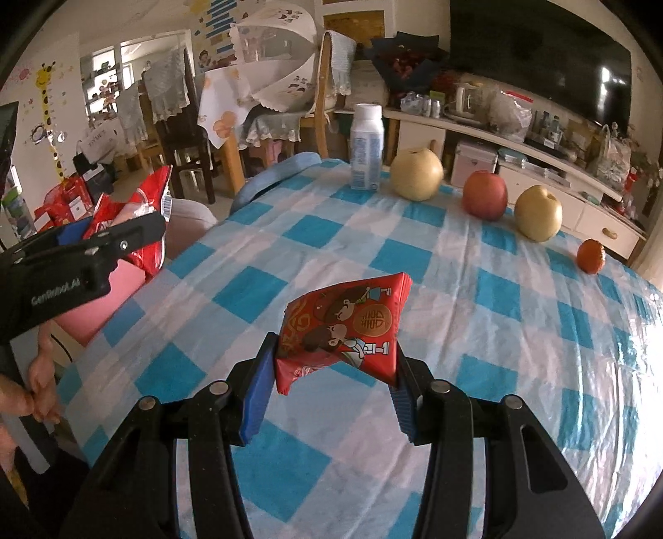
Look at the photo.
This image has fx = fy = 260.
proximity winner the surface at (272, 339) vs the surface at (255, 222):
The surface at (272, 339)
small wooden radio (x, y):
No small wooden radio visible
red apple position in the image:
(485, 195)
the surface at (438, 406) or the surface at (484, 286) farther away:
The surface at (484, 286)
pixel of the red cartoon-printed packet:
(348, 331)
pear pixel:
(416, 174)
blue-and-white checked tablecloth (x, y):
(476, 298)
